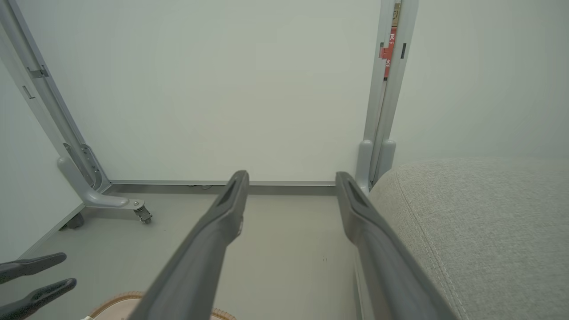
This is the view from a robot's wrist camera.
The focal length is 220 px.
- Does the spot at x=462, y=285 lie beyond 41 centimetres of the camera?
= nope
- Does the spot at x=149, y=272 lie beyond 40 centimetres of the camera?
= yep
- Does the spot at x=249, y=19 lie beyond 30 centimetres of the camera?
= yep
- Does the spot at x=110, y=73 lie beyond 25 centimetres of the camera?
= yep
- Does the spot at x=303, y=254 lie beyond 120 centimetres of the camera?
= nope
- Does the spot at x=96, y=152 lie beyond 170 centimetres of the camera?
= nope
